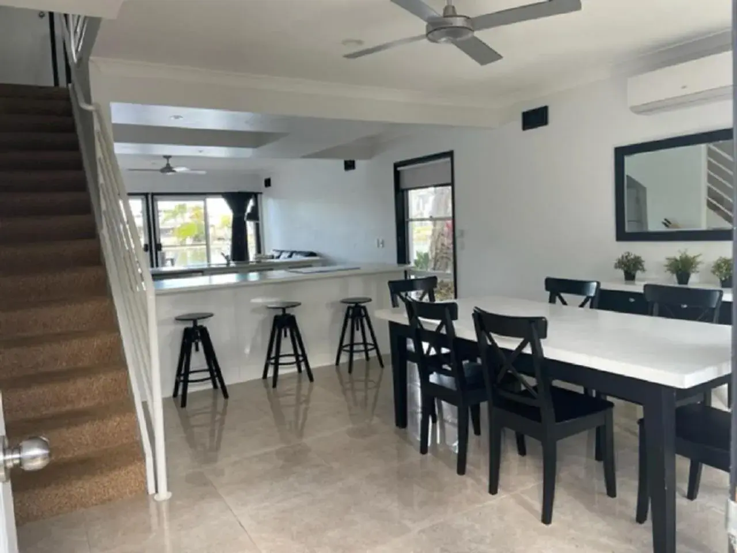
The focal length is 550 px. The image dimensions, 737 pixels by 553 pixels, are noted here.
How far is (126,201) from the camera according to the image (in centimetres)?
287

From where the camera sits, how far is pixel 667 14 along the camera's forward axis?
128 inches

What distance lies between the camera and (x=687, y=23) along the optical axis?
11.2 feet

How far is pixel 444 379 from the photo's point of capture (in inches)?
125

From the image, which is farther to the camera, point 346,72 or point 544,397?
point 346,72

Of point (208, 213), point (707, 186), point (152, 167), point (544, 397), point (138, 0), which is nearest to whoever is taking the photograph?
point (544, 397)

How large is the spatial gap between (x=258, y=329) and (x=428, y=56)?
268 centimetres

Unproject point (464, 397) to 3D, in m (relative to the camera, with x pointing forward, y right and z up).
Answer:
(2.88, 0.50, -0.63)

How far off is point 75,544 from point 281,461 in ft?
3.59

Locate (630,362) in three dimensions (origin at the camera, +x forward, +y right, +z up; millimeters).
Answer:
(2049, 969, -316)

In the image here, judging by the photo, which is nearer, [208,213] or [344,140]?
[344,140]

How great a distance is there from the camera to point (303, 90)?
173 inches

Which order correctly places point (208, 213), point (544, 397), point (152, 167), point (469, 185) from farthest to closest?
1. point (208, 213)
2. point (152, 167)
3. point (469, 185)
4. point (544, 397)

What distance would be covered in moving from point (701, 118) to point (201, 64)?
3523 mm

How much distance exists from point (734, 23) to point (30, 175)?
431 cm

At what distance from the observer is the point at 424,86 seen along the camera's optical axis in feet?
15.3

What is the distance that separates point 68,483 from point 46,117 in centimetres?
308

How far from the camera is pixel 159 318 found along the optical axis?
4480 mm

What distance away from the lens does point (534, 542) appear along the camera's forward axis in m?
2.28

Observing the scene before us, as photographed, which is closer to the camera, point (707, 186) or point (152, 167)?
point (707, 186)

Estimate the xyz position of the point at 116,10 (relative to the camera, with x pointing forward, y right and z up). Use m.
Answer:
(2.57, -1.17, 1.23)

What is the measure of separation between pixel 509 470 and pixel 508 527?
0.56 meters

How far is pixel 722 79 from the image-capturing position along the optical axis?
3400 millimetres
